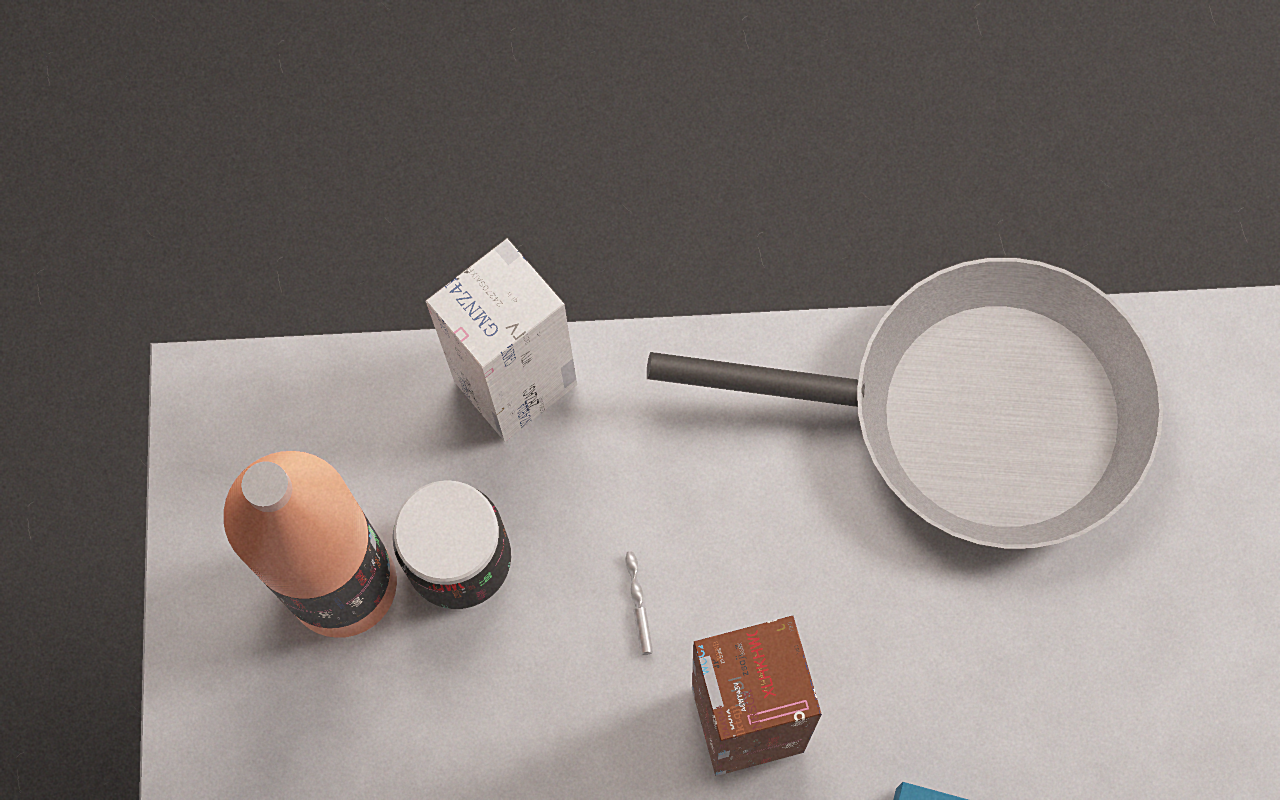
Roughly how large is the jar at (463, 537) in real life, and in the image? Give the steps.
Real size ~ 8.3 cm
Opposite edges: (405, 573), (499, 515)
Size in the image = sqrt((499 - 405)**2 + (573 - 515)**2) = 110 px
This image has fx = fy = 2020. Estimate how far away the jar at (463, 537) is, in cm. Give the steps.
Distance = focal length * real size / size in the image = 2020 * 8.3 / 110 = 152.4 cm
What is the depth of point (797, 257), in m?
2.45
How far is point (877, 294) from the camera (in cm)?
243.4
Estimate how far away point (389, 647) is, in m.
1.59
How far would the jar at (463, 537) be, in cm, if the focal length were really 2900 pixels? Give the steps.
Distance = focal length * real size / size in the image = 2900 * 8.3 / 110 = 218.8 cm
